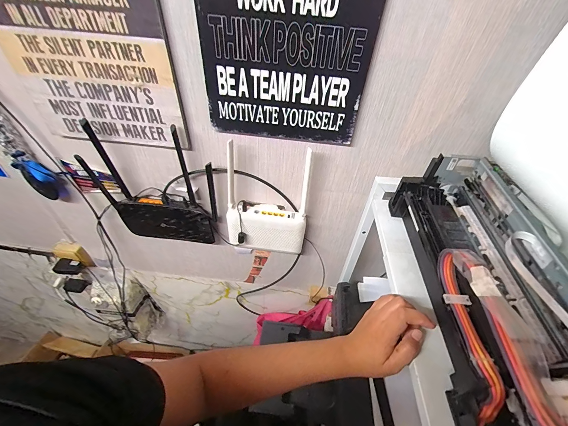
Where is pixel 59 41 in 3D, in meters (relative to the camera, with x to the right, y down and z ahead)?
(-0.396, -0.303, 0.468)

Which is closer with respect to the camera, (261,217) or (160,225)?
(261,217)

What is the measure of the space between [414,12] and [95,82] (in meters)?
0.540

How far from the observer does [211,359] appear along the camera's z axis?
1.184 feet

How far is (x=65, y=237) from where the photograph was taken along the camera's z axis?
900mm

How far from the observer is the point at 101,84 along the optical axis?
19.07 inches

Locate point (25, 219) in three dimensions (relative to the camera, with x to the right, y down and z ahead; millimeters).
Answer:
(-862, 22, 889)

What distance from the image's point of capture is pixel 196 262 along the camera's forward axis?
2.778ft

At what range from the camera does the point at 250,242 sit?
0.660m

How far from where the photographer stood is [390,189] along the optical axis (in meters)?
0.488

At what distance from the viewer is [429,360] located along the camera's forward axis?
1.040ft

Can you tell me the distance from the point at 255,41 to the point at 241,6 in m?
0.045

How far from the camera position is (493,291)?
258 millimetres

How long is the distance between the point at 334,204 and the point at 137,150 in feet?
1.470

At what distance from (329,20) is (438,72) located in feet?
0.603

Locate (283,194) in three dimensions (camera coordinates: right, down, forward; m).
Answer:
(-0.001, -0.042, 0.605)

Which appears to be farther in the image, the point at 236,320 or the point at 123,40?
the point at 236,320

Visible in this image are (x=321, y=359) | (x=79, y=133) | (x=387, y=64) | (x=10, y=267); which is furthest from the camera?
(x=10, y=267)

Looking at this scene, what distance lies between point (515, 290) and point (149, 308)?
1100 millimetres

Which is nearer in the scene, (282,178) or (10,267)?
(282,178)

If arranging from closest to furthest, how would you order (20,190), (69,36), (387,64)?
(387,64), (69,36), (20,190)

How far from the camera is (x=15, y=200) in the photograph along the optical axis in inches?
32.70

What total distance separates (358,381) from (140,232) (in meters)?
0.633
